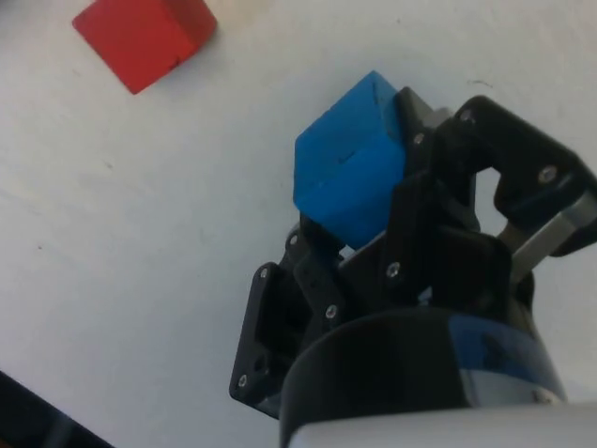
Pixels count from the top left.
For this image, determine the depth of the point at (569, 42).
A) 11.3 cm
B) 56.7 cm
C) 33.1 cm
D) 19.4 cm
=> C
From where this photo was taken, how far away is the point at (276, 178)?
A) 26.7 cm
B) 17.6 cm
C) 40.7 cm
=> C
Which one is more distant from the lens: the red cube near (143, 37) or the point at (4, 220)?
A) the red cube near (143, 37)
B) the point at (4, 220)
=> B
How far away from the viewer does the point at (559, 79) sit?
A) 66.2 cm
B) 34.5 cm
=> B
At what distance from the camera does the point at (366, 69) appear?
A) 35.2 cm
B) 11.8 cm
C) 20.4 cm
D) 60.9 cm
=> A
